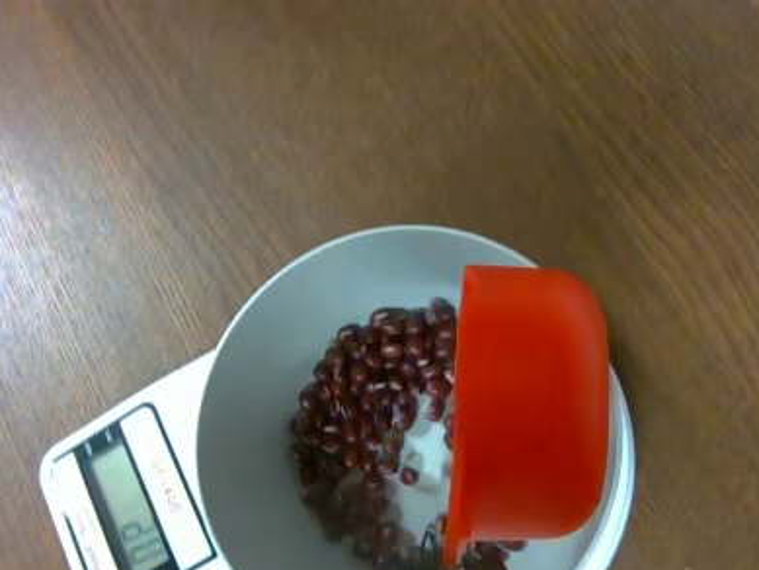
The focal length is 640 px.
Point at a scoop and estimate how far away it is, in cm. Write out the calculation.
Location: (533, 350)
Edge pixels: (523, 540), (540, 269)
Span in pixels = sqrt((540 - 523)^2 + (540 - 269)^2) = 272 px
Real span: about 5.1 cm
Depth = focal length * real span / span in pixels = 640 * 5.1 / 272 = 12.0 cm
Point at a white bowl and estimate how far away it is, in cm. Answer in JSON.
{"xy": [385, 266], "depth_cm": 20.0}
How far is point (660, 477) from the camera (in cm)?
24.7
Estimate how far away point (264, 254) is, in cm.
28.3
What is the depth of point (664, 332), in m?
0.258
